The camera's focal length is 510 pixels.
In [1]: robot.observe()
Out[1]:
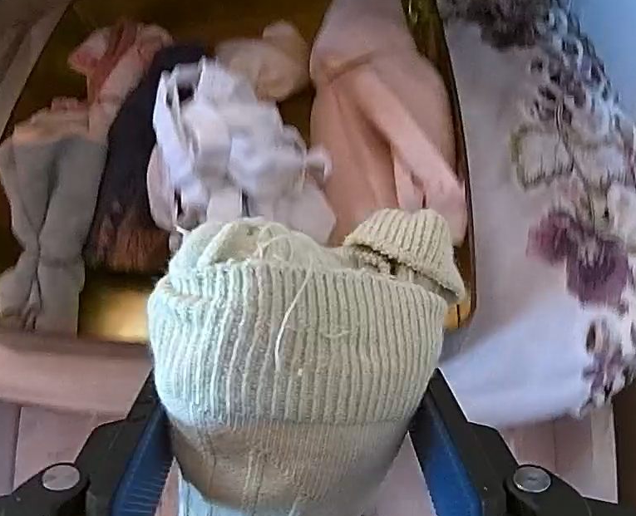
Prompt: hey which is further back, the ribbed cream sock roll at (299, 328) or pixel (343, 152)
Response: pixel (343, 152)

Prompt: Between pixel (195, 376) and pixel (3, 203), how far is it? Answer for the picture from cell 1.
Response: 25.7 cm

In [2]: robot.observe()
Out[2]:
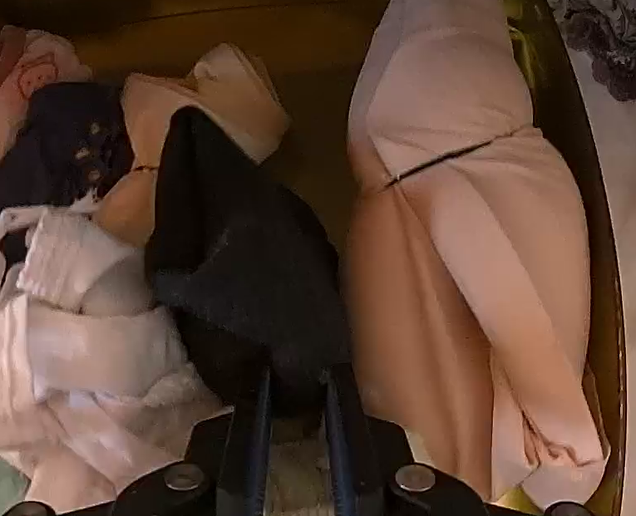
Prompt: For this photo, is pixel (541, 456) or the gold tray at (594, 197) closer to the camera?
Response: pixel (541, 456)

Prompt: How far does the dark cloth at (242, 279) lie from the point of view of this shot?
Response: 10.0 cm

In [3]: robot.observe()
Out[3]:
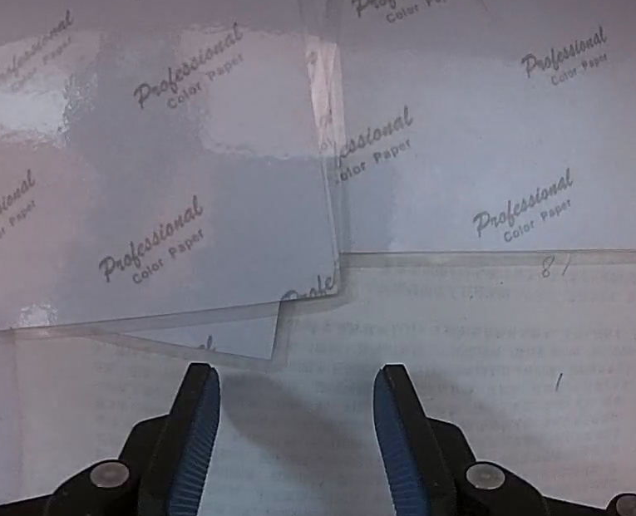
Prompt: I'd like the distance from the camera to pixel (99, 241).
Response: 13.9 cm

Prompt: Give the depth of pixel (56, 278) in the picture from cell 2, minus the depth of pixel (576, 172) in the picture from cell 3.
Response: -4.2 cm

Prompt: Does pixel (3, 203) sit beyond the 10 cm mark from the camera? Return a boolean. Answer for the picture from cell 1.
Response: true

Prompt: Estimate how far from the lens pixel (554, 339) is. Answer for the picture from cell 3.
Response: 14.6 cm

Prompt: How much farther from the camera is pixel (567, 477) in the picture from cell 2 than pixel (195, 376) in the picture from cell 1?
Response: 2.6 cm

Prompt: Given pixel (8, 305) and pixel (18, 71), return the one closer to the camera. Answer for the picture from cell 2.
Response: pixel (8, 305)

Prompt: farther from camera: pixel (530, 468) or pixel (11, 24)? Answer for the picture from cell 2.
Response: pixel (11, 24)

